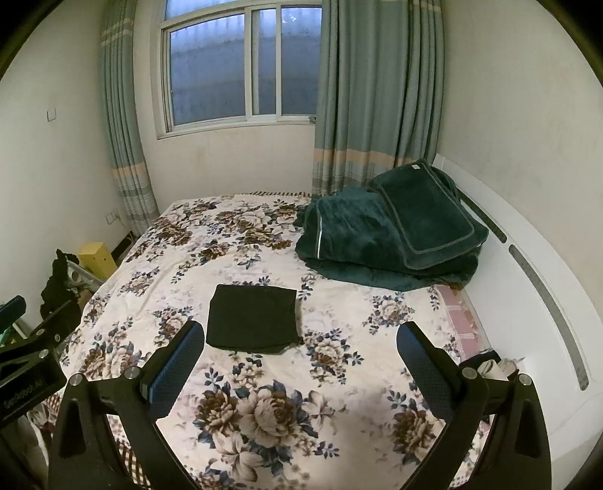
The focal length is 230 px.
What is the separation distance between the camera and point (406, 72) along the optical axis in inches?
38.21

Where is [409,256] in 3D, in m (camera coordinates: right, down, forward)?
(0.422, -0.008, 0.818)

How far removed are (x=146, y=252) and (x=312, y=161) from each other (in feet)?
3.947

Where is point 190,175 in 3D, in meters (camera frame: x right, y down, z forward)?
(-0.879, -0.666, 1.649)

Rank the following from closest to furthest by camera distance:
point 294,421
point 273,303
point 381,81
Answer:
point 294,421 → point 273,303 → point 381,81

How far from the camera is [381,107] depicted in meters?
1.182

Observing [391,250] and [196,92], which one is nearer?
[391,250]

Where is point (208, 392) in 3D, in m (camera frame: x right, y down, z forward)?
(-0.269, 0.398, 0.566)

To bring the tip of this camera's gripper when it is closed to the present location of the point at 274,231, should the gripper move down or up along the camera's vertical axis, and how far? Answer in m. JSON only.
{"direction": "up", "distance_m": 0.169}

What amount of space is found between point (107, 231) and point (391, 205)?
227.6cm

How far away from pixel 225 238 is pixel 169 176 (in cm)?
108.4

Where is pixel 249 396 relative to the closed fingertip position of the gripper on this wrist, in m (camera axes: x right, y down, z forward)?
(-0.145, 0.361, 0.442)

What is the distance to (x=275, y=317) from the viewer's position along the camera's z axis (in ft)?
2.379

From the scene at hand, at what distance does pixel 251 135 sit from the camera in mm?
1425

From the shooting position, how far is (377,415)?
0.522 meters

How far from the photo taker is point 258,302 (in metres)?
0.765

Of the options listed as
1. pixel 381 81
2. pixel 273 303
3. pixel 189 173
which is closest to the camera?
pixel 273 303

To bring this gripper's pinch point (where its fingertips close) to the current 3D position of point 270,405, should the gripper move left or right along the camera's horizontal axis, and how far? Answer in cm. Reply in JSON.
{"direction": "left", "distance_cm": 8.3}

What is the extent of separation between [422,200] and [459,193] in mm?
369

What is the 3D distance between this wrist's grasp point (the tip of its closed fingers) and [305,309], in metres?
0.712

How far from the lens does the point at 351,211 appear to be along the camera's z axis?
0.961 metres

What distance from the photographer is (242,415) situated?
52.2cm

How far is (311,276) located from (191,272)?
1.720ft

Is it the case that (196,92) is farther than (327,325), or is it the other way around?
(196,92)

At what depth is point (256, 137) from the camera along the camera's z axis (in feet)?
4.705

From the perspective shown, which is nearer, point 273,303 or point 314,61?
point 273,303

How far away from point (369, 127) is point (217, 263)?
1.219 meters
